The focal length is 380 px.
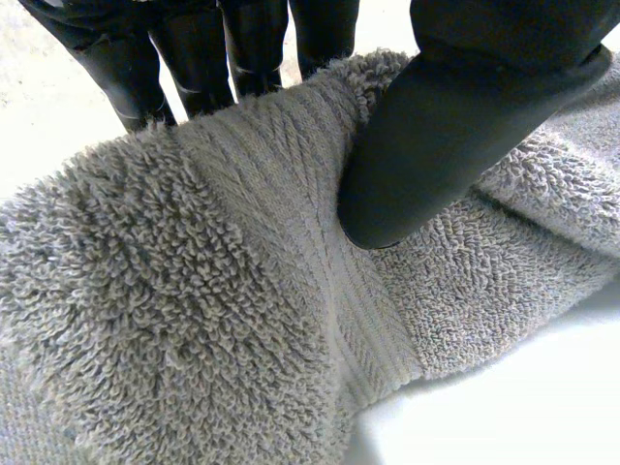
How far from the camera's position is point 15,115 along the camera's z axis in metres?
0.551

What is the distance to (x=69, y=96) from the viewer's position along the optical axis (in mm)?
568

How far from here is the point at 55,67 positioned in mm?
549

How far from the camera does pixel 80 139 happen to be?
59.2 centimetres

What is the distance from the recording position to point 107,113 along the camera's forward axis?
0.594 m

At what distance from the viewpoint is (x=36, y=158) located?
22.80 inches

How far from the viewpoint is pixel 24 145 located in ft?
1.862

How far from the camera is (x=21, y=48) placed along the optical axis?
528 millimetres
